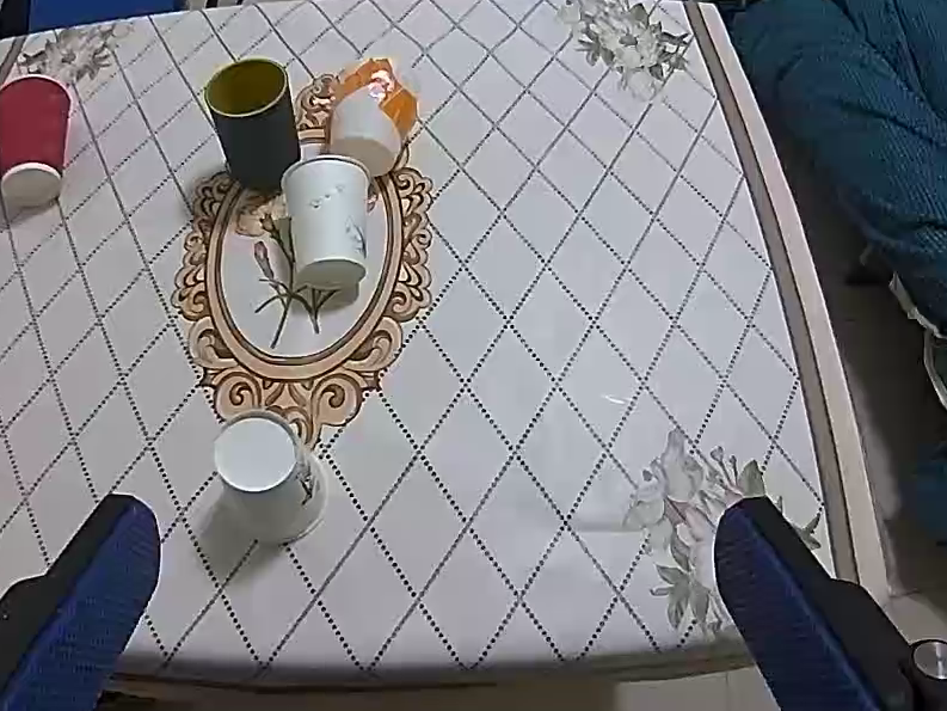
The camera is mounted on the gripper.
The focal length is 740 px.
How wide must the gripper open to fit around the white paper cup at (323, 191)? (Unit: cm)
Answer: ~5.8 centimeters
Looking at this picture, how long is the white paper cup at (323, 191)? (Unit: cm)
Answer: ~10.5 centimeters
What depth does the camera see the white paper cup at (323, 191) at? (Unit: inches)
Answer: ~22.1 inches
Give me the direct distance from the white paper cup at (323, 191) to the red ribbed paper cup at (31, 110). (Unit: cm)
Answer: ~32.3 centimeters
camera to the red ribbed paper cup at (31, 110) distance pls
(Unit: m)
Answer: ~0.621 meters
